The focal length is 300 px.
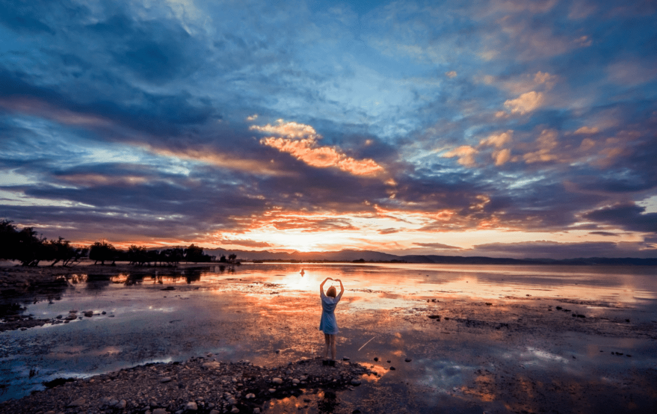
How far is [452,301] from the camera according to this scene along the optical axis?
3250 cm

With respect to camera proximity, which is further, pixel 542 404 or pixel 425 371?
pixel 425 371

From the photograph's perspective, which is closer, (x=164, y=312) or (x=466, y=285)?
(x=164, y=312)

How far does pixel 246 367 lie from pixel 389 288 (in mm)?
37077

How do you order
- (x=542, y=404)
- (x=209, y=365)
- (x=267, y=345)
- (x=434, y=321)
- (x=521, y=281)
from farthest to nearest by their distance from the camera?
(x=521, y=281) → (x=434, y=321) → (x=267, y=345) → (x=209, y=365) → (x=542, y=404)

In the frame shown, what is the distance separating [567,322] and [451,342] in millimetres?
12055

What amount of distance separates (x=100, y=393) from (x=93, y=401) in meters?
0.56

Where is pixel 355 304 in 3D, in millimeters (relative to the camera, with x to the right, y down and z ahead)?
(2675, 9619, 29547)

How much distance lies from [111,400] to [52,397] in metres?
1.89

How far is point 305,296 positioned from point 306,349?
21.0m

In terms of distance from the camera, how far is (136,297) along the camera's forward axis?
31703 millimetres

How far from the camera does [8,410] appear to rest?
26.6ft

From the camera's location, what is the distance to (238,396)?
9.39 metres

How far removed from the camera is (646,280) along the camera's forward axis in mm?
77938

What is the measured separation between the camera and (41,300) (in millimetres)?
28141

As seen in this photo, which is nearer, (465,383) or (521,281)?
(465,383)

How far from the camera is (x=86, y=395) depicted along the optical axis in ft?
29.7

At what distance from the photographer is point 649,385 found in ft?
36.5

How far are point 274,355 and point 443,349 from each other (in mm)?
8366

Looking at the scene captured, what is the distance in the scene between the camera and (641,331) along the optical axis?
1959 centimetres

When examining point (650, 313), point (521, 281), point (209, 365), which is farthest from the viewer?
point (521, 281)

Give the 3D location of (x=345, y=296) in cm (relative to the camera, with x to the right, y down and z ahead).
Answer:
(196, 1053, 3497)

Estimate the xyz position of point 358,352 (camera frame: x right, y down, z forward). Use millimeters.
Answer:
(1441, 6985, 14305)
